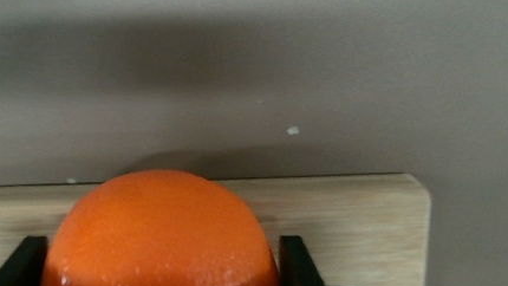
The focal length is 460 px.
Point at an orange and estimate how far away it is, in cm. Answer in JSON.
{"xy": [161, 265], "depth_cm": 11.9}
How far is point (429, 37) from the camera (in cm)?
16.9
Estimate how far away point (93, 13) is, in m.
0.166
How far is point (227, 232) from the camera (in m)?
0.130
